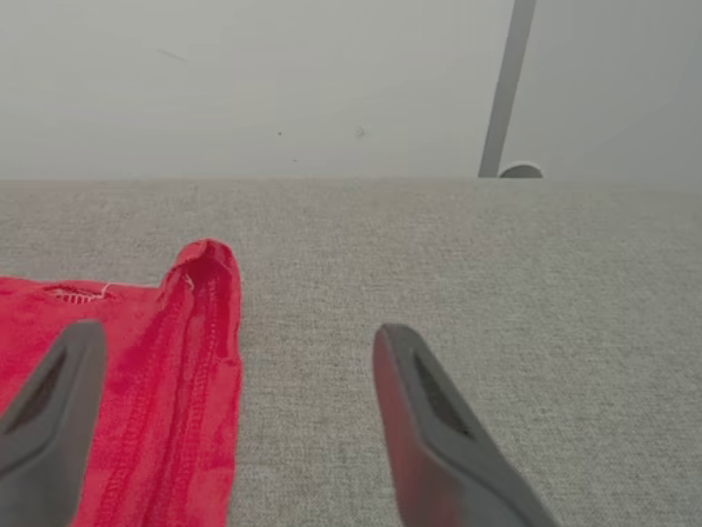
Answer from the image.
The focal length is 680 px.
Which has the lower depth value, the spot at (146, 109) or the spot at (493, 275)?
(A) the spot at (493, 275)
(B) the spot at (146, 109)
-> A
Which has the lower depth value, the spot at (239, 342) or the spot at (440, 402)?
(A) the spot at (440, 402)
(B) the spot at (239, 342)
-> A
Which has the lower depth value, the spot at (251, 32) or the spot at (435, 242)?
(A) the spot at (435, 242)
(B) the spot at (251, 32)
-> A
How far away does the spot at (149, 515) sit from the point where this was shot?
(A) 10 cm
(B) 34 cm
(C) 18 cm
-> C
